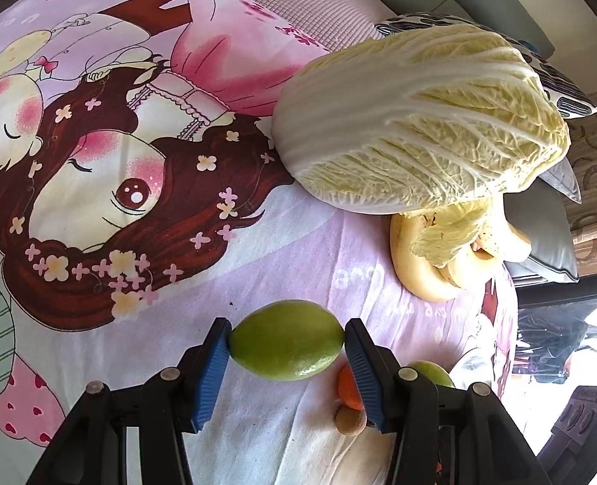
How far from the camera would you say pixel <202, 141> is in centimeters?
The photo places pixel <202, 141> at a depth of 15.8 cm.

What's farther from the viewpoint: pixel <275, 274> or pixel <264, 333>?
Seen from the camera, of pixel <275, 274> and pixel <264, 333> the further one is pixel <275, 274>.

Tell me the distance between the camera and pixel <122, 275>. [centimeters]
Relative to the camera, pixel <122, 275> sits at a depth of 12.0 cm.

Depth to pixel <320, 136>, please. [centimeters]
The photo places pixel <320, 136> at a depth of 13.0 cm.

